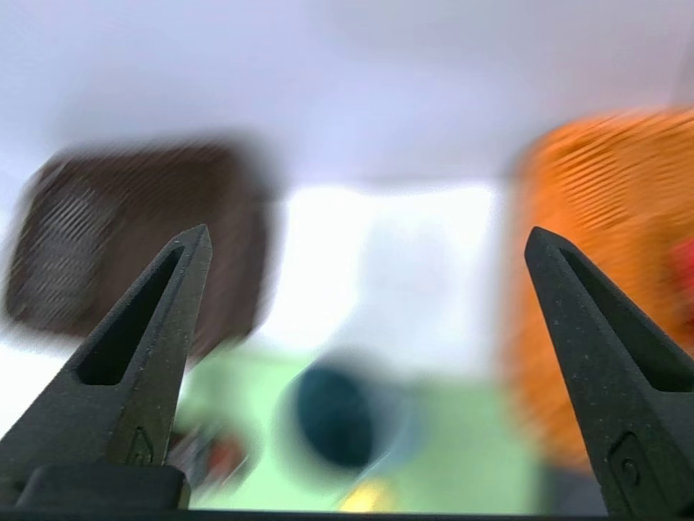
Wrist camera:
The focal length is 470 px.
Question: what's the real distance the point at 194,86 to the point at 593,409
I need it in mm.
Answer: About 346 mm apart.

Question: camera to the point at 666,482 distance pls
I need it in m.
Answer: About 0.074 m from the camera.

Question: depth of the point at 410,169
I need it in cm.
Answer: About 41.2 cm.

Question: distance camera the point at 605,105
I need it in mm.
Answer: 292 mm.

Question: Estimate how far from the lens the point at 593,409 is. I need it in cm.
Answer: I'd say 9.5 cm.

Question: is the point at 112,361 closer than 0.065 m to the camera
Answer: no

